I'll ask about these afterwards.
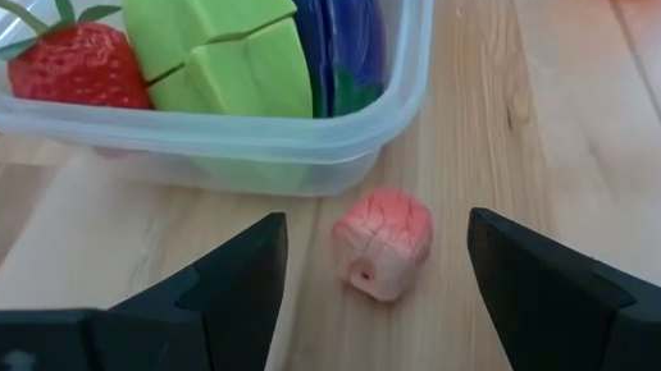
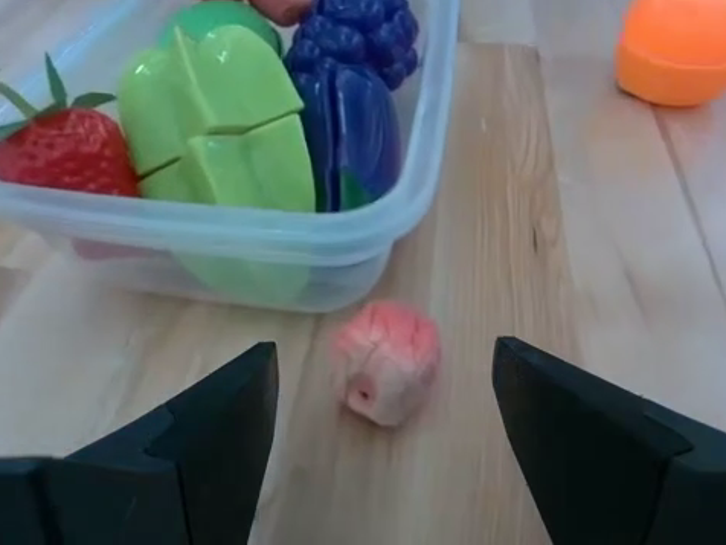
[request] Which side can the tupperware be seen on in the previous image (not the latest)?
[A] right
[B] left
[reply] [B]
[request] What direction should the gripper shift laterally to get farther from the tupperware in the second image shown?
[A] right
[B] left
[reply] [A]
